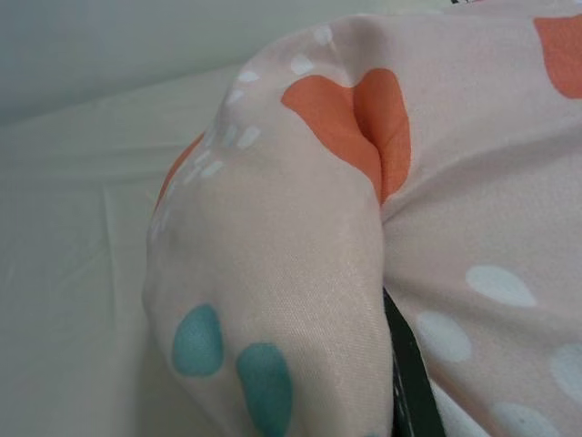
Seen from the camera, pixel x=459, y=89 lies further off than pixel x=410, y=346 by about 4.2 cm.
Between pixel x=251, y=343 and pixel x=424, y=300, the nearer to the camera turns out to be pixel x=251, y=343.
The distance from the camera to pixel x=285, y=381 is 6.4 cm.
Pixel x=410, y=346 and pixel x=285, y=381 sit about 2.4 cm from each other.
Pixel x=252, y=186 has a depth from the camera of 8.9 cm.
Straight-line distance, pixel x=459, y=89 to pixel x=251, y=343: 9.4 cm.
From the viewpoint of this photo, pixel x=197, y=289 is 8.3 cm away.
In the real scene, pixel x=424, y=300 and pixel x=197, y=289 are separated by 5.3 cm, point to point.
